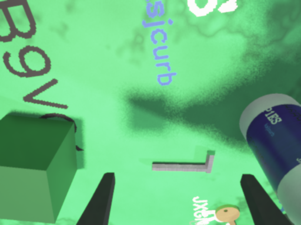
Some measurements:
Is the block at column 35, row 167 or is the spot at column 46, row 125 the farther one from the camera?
the spot at column 46, row 125
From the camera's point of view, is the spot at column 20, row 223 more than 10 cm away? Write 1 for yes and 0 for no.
1
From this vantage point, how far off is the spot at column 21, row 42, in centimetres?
about 14.1 cm
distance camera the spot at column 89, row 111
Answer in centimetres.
about 16.6 cm
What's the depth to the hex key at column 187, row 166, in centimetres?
about 18.6 cm
